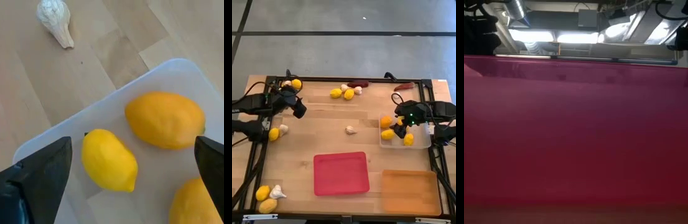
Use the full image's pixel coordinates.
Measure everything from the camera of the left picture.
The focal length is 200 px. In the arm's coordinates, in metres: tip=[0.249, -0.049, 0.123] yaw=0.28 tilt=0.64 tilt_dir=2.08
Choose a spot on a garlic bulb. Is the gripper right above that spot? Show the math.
Garlic bulb: pixel (55, 22)
Going straight down, the gripper lands at: (141, 157)
Offset right in the image ~ -0.100 m
Offset up in the image ~ 0.165 m
Image right, in the arm's axes = (cos(yaw), sin(yaw)) = (cos(0.28), sin(0.28)) = (0.961, 0.276)
Image up, in the arm's axes = (-sin(yaw), cos(yaw)) = (-0.276, 0.961)
Move = offset right * image right + offset up * image up = -0.100 * (0.961, 0.276) + 0.165 * (-0.276, 0.961) = (-0.142, 0.131) m
Target = tip + move = (0.249, -0.049) + (-0.142, 0.131) = (0.107, 0.082) m
Distance to move = sqrt((-0.142)**2 + 0.131**2) = 0.193 m
Lined up (within 0.02 m)? 0.193 >= 0.02, so no
